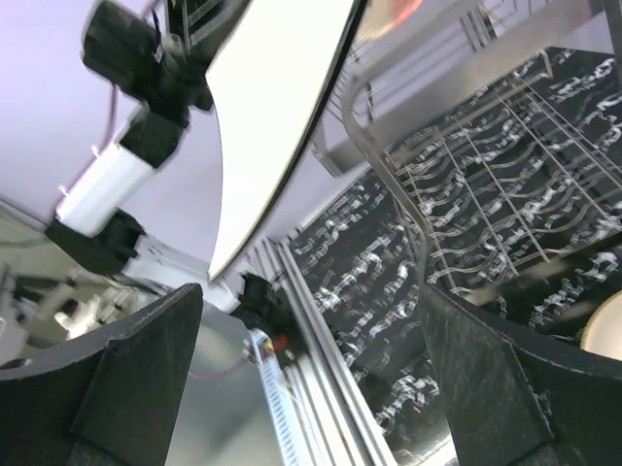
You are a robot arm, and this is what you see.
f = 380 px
Quick one: lateral offset from the jaws to the cream round plate at pixel (601, 339)? Use cm. Digits only. Count left as positive.
=> -32.4
What is the distance between the camera and the cream round plate at pixel (601, 339)? Use cm. Digits only.
=> 42.2
